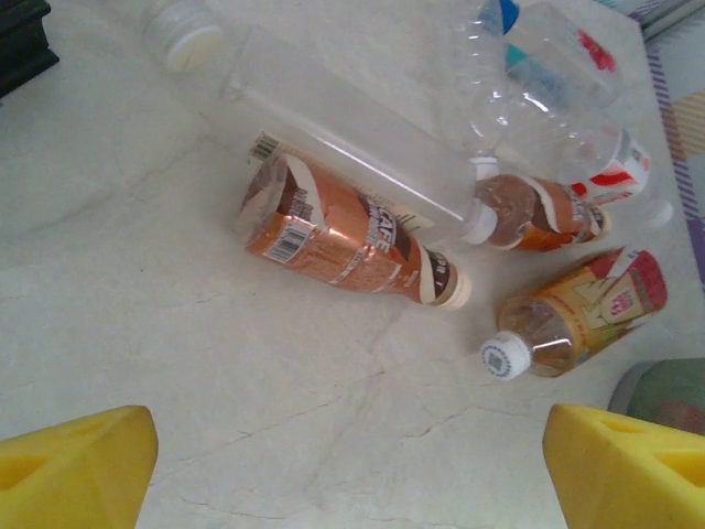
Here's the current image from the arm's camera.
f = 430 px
I want to know how far the bin @ (666, 391) is from the checkerboard @ (20, 39). Give it in cm. Leave out the unit. 52.0
Which of the brown bottle @ (353, 237) and the bin @ (666, 391) is the camera farther from? bin
How far apart are the brown bottle @ (353, 237) and the spot at pixel (151, 194) in real space, point to point in cm? Leave out the unit. 11.8
Taking 10 cm as the threshold, is the checkerboard @ (20, 39) beyond it from the camera? Yes
Report the depth value at the spot at pixel (588, 506). Give it in cm. Leave out the unit. 7.8
Which one is farther, camera-wise: the spot at pixel (74, 40) or the spot at pixel (34, 327)? spot at pixel (74, 40)
As seen in the photo, which lies farther from the camera: the spot at pixel (151, 194) or the spot at pixel (376, 371)? spot at pixel (376, 371)
